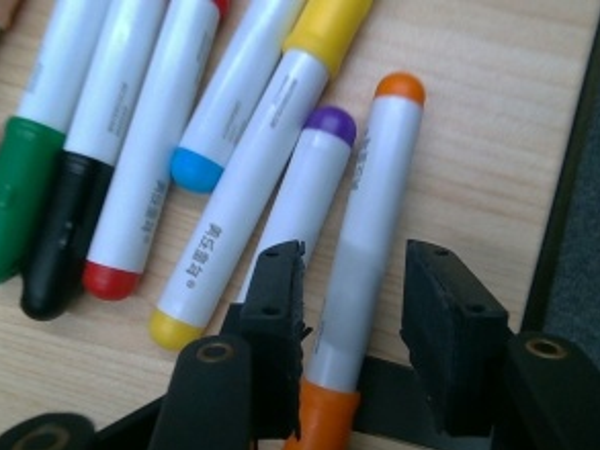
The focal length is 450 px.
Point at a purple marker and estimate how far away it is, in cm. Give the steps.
Position in the image: (326, 142)
Edges: (276, 200), (324, 218)
Apparent span = √((324 − 276)² + (218 − 200)²) = 51 px
Real span ≈ 1.5 cm
Distance = focal length × real span ÷ apparent span = 450 × 1.5 ÷ 51 = 13.2 cm
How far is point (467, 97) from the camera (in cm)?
13.8
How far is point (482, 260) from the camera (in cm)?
13.3
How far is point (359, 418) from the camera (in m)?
0.129
